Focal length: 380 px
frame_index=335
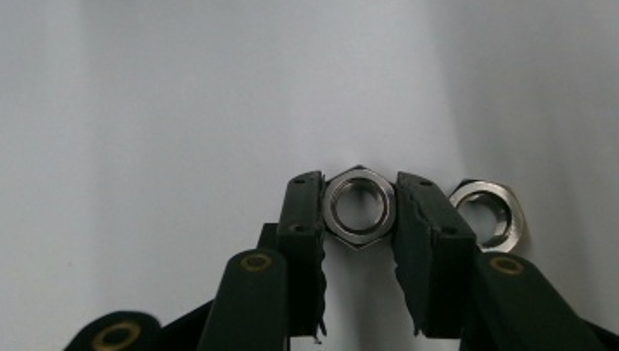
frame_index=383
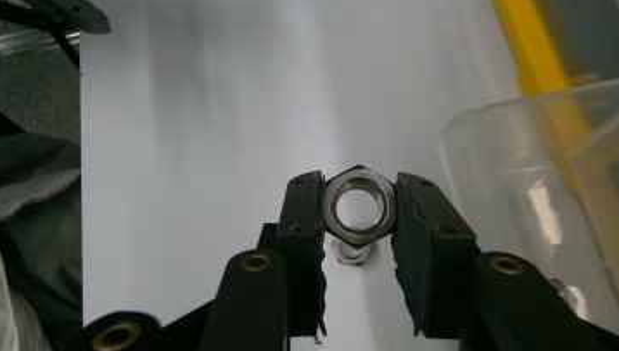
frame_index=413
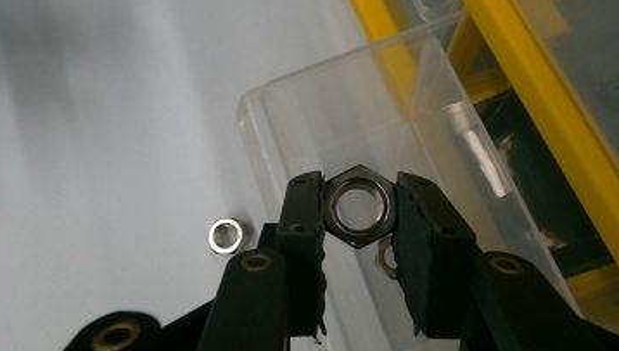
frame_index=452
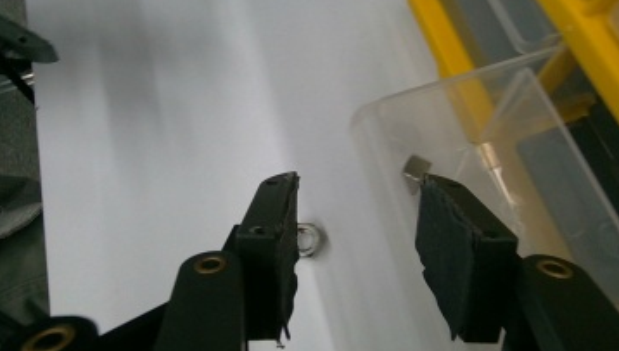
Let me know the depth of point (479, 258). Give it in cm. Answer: 7.0 cm
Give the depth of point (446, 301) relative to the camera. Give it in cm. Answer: 8.2 cm
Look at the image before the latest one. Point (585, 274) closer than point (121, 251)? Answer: yes
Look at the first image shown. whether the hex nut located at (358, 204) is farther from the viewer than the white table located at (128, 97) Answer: no
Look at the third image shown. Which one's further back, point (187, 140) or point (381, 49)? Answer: point (187, 140)
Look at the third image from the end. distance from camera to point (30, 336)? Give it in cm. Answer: 31.6 cm
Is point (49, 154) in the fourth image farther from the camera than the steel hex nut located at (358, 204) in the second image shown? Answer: yes
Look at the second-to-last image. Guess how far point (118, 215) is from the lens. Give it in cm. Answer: 24.5 cm
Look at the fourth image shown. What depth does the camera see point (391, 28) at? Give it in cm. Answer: 29.5 cm
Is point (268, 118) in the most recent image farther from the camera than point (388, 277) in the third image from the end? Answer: yes
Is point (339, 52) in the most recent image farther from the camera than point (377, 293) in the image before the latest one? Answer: yes
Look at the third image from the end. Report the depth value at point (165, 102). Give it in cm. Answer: 27.6 cm
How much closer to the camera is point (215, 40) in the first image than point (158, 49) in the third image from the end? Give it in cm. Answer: 15.7 cm
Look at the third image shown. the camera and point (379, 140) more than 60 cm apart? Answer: no
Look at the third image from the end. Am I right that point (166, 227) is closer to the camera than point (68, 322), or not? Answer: yes
